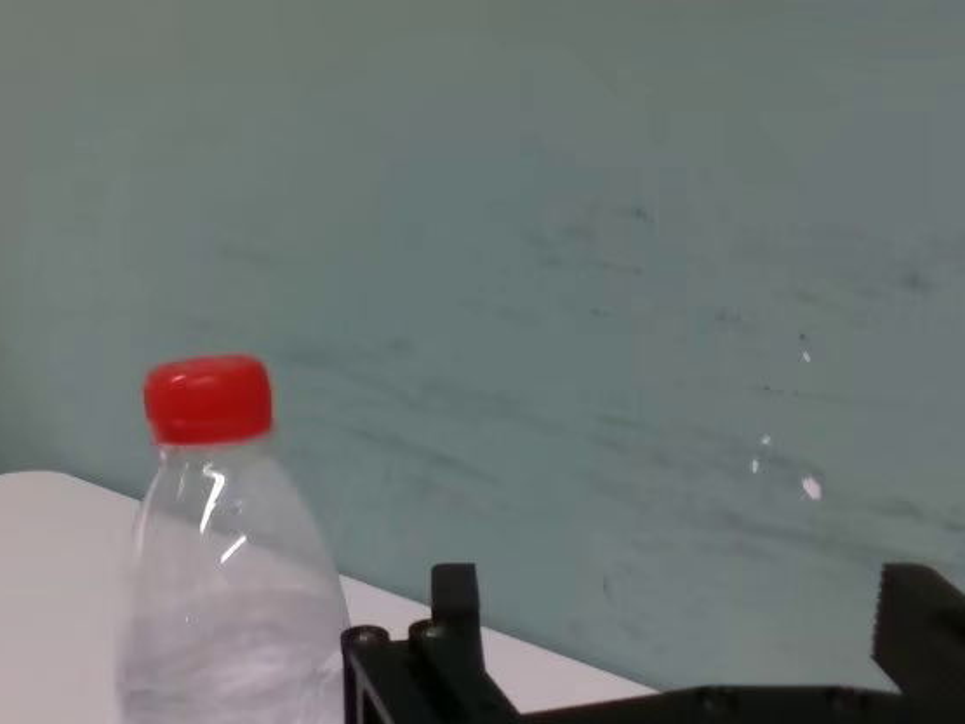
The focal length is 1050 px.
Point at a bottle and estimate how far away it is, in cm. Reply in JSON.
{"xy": [228, 665], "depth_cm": 25.9}
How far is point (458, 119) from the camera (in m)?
0.543
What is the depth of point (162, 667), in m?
0.261
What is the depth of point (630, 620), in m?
0.544
